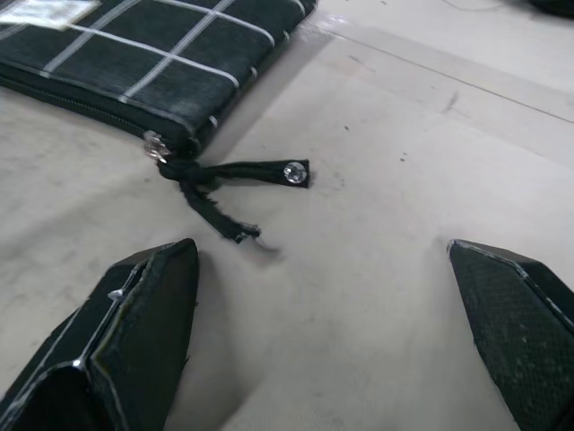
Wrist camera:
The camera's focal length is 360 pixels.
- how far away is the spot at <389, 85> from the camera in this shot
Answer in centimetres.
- 15.8 centimetres
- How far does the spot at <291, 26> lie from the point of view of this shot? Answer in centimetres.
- 15.8 centimetres
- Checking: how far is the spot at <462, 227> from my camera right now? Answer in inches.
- 4.4 inches
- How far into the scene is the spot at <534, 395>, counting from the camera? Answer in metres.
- 0.065 metres
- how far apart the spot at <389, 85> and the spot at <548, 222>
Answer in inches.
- 3.3 inches
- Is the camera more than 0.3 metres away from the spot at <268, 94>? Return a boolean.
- False
